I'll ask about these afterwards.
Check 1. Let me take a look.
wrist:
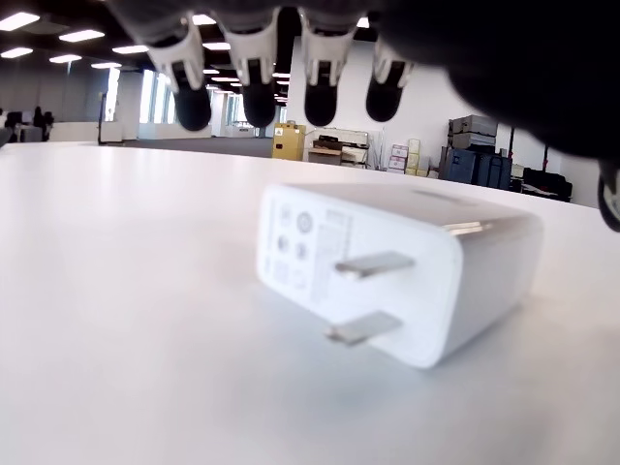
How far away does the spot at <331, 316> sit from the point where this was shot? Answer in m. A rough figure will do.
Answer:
0.09 m
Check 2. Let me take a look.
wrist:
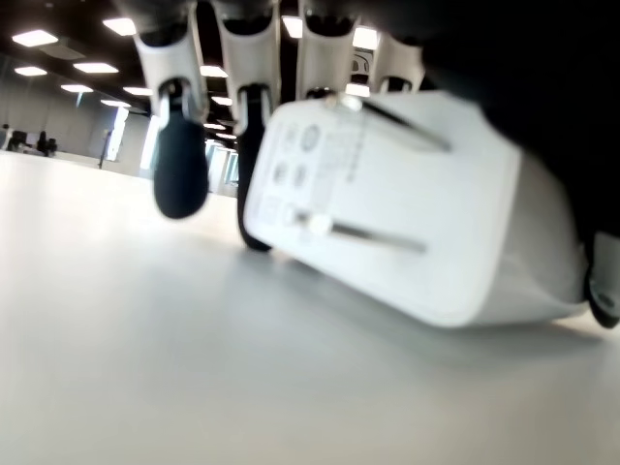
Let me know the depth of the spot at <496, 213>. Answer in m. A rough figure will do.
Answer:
0.05 m
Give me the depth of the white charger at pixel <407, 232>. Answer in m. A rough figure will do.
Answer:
0.05 m
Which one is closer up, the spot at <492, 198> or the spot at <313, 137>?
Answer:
The spot at <492, 198>
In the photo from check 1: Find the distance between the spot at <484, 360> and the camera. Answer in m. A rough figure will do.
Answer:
0.08 m
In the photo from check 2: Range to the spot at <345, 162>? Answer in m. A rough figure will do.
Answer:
0.07 m
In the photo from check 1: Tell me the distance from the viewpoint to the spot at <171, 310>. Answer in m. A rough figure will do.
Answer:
0.09 m
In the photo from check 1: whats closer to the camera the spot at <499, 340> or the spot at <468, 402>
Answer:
The spot at <468, 402>
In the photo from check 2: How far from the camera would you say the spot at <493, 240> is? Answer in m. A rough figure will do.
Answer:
0.05 m
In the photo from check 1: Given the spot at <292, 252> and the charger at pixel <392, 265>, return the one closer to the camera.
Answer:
The charger at pixel <392, 265>
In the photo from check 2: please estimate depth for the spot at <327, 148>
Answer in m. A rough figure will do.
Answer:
0.07 m
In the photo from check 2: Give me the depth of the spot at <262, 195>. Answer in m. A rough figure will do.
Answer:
0.08 m
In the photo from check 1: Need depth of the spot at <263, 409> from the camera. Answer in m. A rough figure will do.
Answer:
0.06 m
